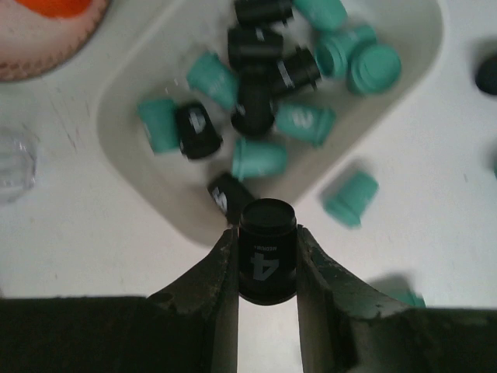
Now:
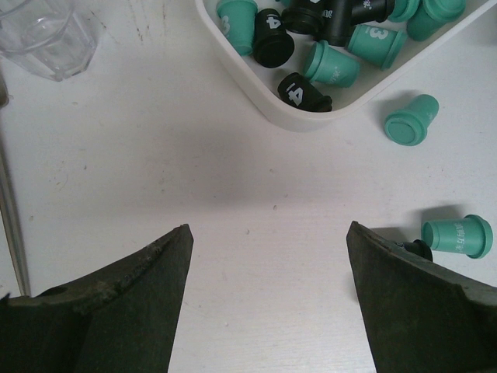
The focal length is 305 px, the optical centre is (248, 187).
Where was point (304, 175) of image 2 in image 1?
hidden
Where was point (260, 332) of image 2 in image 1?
out of view
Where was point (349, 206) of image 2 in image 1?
hidden
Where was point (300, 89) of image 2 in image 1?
[223, 195]
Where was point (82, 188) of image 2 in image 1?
[59, 293]
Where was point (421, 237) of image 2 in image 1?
hidden
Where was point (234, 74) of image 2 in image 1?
[160, 183]
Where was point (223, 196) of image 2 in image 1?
hidden
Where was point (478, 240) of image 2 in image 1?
hidden
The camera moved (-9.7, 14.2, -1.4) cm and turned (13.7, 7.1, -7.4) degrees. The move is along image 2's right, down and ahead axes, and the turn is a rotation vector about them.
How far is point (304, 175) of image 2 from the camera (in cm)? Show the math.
In image 1: hidden, so can't triangulate
Depth ≈ 27.1 cm
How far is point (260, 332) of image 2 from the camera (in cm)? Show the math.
In image 1: out of view, so can't triangulate
Depth ≈ 24.9 cm
